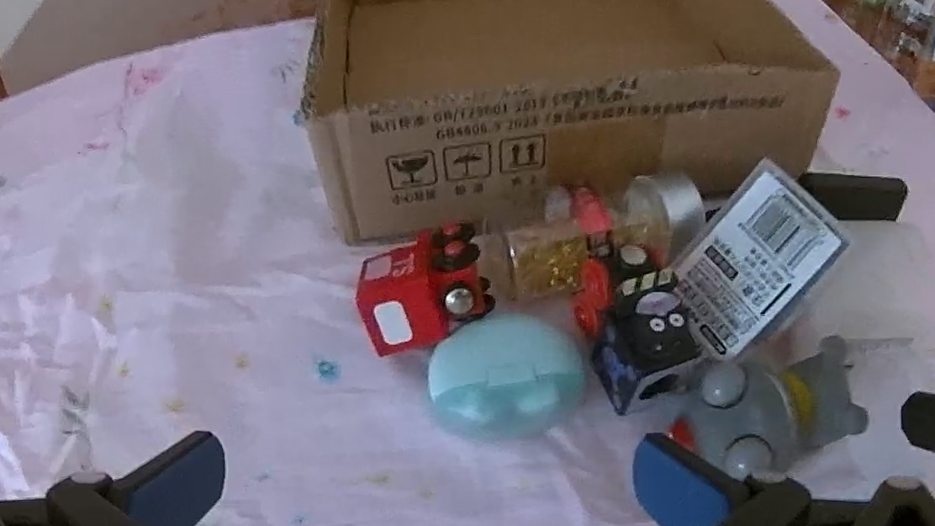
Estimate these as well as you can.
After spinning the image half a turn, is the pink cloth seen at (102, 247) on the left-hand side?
No.

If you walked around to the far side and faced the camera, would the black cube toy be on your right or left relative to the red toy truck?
Left.

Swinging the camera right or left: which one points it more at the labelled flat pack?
Right.

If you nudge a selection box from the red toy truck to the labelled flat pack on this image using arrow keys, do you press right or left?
Right.

